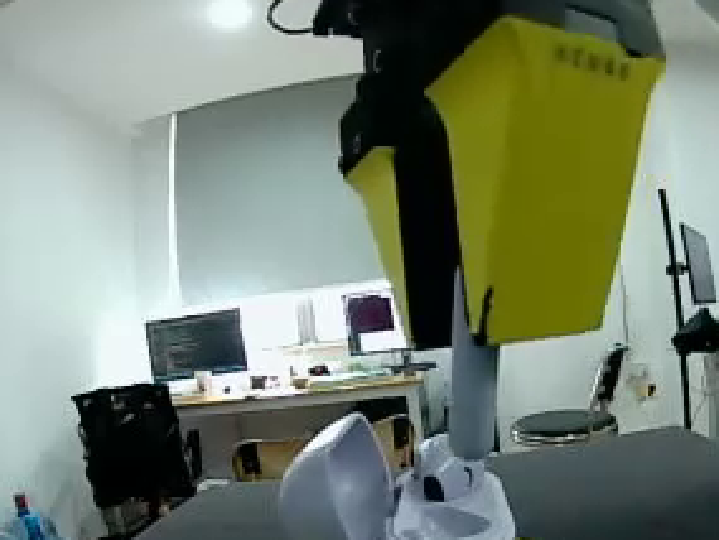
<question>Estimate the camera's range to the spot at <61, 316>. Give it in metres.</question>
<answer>I'd say 2.45 m.</answer>
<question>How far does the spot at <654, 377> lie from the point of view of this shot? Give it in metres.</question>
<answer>2.60 m.</answer>
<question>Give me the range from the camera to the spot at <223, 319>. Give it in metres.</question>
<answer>The camera is 2.82 m from the spot at <223, 319>.</answer>
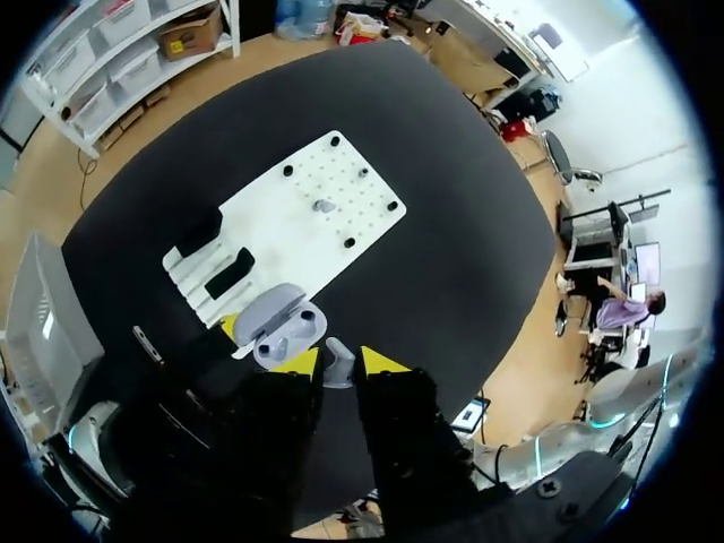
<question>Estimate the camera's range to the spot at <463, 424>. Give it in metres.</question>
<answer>I'd say 0.75 m.</answer>
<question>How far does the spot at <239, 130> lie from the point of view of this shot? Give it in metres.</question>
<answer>0.28 m.</answer>
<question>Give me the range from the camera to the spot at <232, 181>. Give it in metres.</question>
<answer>The camera is 0.27 m from the spot at <232, 181>.</answer>
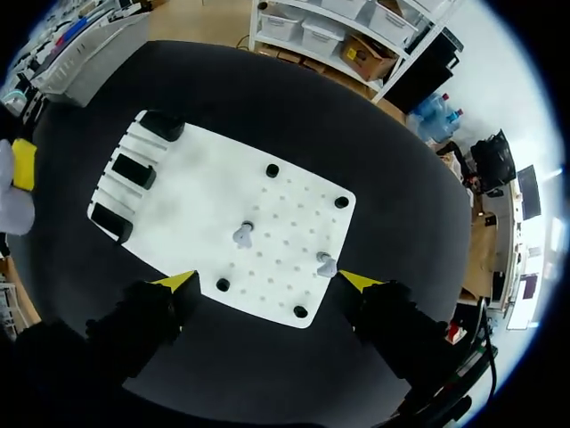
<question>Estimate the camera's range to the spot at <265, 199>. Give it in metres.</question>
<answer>I'd say 0.19 m.</answer>
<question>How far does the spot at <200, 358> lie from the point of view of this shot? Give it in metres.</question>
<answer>0.15 m.</answer>
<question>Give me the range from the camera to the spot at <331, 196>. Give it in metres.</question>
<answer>The camera is 0.20 m from the spot at <331, 196>.</answer>
